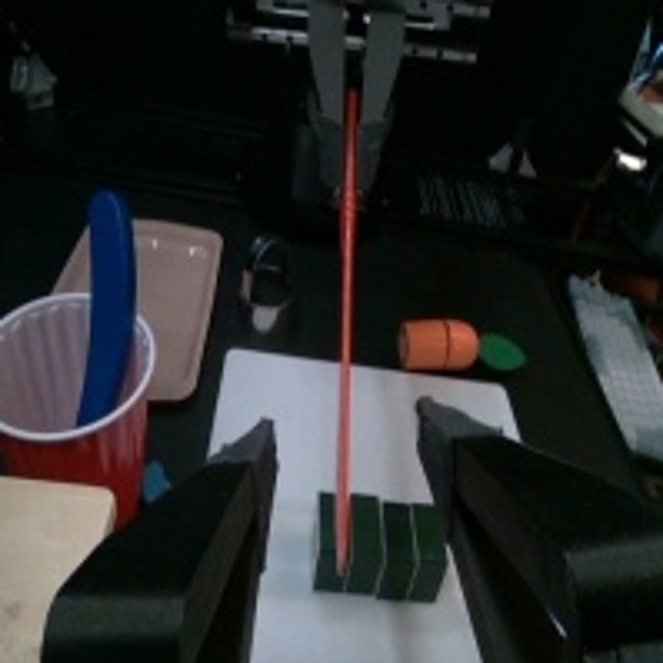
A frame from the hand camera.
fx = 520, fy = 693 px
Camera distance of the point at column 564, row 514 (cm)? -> 8.2 cm
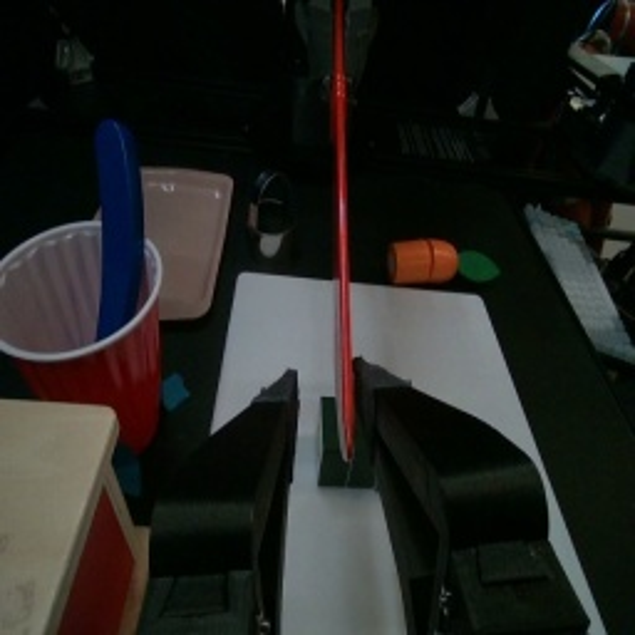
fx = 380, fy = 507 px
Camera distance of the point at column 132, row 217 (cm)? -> 20.3 cm
